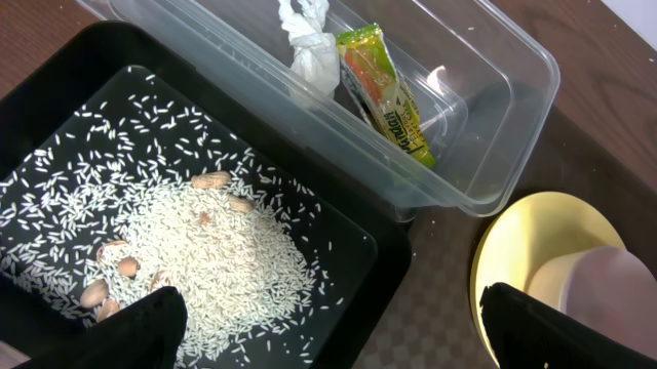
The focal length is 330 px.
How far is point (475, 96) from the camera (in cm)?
29.7
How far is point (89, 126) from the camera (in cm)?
23.4
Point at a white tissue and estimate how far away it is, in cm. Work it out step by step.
Pixel: (315, 65)
Edges: (295, 51), (335, 43)
Size in pixels = √((335 - 295)² + (51 - 43)²) = 41 px
Real size ≈ 3.3 cm
Depth = focal length × real size / size in pixels = 330 × 3.3 / 41 = 26.6 cm
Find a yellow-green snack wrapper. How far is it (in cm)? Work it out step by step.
Pixel: (380, 91)
Edges: (361, 112), (409, 89)
Size in pixels = √((409 - 361)² + (112 - 89)²) = 53 px
Real size ≈ 4.4 cm
Depth = focal length × real size / size in pixels = 330 × 4.4 / 53 = 27.4 cm
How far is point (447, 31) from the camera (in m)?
0.253
